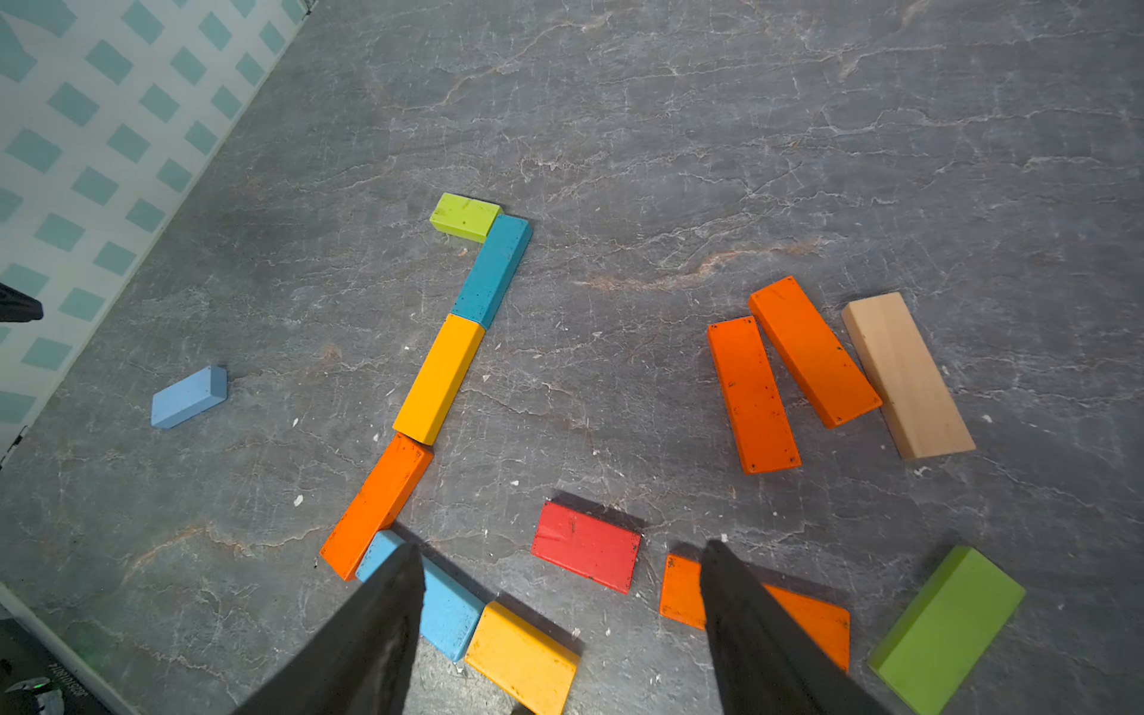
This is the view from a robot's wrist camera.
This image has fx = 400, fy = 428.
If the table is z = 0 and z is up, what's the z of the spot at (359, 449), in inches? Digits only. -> 0.0
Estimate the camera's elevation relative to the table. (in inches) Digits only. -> 10.7
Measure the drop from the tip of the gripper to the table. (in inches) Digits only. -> 6.6
